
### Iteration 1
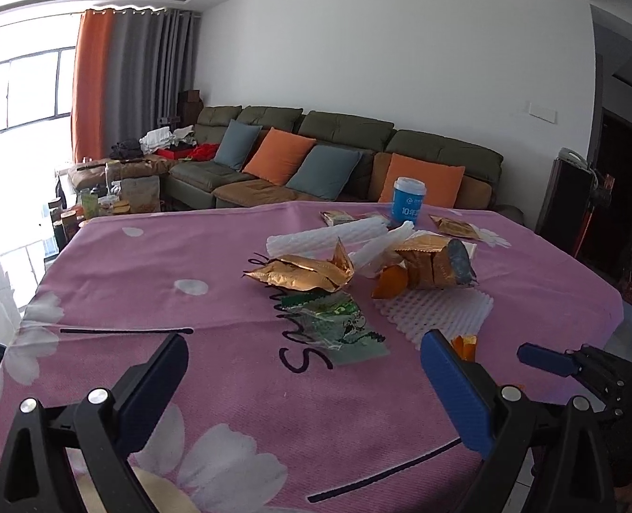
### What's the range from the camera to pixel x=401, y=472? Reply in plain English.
The distance from the camera to pixel x=401, y=472 is 0.4 ft.

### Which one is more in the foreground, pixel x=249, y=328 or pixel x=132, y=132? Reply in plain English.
In this photo, of pixel x=249, y=328 and pixel x=132, y=132, the one closer to the camera is pixel x=249, y=328.

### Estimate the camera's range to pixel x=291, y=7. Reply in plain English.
From the viewpoint of this photo, pixel x=291, y=7 is 6.3 ft away.

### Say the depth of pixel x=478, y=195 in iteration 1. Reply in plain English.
The distance from the camera to pixel x=478, y=195 in iteration 1 is 4.3 ft.


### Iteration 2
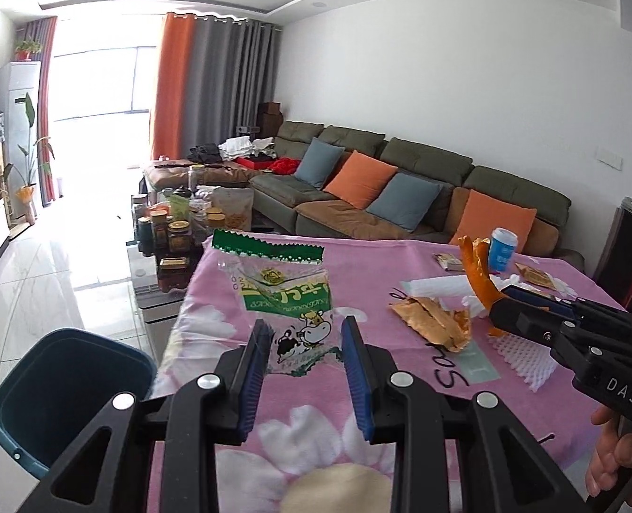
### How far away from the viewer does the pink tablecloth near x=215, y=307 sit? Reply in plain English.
The picture puts the pink tablecloth near x=215, y=307 at a depth of 1.0 ft.

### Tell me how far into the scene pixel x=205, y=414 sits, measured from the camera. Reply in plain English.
The camera sees pixel x=205, y=414 at a depth of 0.2 ft.

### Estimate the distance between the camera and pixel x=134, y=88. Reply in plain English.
Pixel x=134, y=88 lies at roughly 10.5 ft from the camera.

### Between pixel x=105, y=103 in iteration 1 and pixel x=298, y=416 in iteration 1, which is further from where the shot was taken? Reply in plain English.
Of the two, pixel x=298, y=416 in iteration 1 and pixel x=105, y=103 in iteration 1, the farther is pixel x=105, y=103 in iteration 1.

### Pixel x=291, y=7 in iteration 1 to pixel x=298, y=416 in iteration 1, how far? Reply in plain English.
The vector from pixel x=291, y=7 in iteration 1 to pixel x=298, y=416 in iteration 1 has a length of 9.8 ft.


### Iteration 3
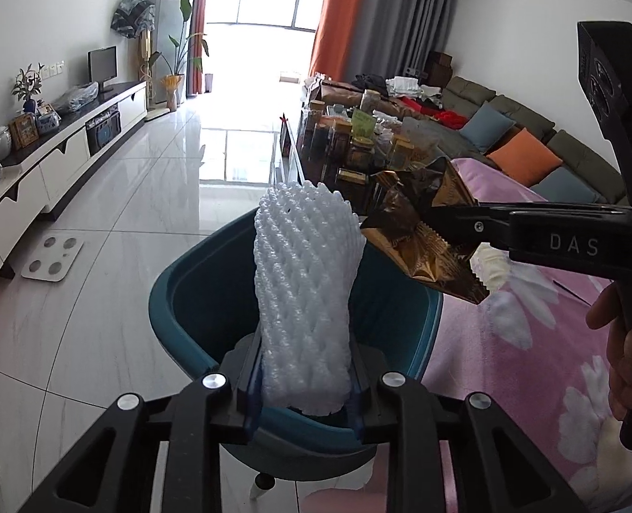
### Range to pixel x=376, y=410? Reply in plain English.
Along the camera's viewing axis, pixel x=376, y=410 is 0.2 ft out.

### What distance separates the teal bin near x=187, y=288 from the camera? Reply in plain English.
Along the camera's viewing axis, the teal bin near x=187, y=288 is 0.7 ft out.

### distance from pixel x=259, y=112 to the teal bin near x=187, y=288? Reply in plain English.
The direct distance between pixel x=259, y=112 and the teal bin near x=187, y=288 works out to 9.9 ft.

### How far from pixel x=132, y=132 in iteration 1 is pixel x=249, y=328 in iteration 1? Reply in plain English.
The segment joining pixel x=249, y=328 in iteration 1 and pixel x=132, y=132 in iteration 1 has a length of 12.3 ft.

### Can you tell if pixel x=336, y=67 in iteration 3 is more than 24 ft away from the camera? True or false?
False

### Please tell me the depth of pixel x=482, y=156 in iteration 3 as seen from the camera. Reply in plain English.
The camera sees pixel x=482, y=156 in iteration 3 at a depth of 5.7 ft.

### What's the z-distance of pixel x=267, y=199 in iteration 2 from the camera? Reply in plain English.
Pixel x=267, y=199 in iteration 2 appears at a camera distance of 7.1 ft.

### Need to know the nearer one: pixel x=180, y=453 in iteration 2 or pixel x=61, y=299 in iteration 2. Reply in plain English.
The nearer to the camera, of pixel x=180, y=453 in iteration 2 and pixel x=61, y=299 in iteration 2, is pixel x=180, y=453 in iteration 2.

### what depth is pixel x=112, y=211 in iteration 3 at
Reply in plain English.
Pixel x=112, y=211 in iteration 3 appears at a camera distance of 4.0 ft.

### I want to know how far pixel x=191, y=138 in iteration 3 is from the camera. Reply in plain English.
Pixel x=191, y=138 in iteration 3 appears at a camera distance of 6.6 ft.

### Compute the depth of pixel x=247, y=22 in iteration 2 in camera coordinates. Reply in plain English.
The depth of pixel x=247, y=22 in iteration 2 is 9.1 ft.

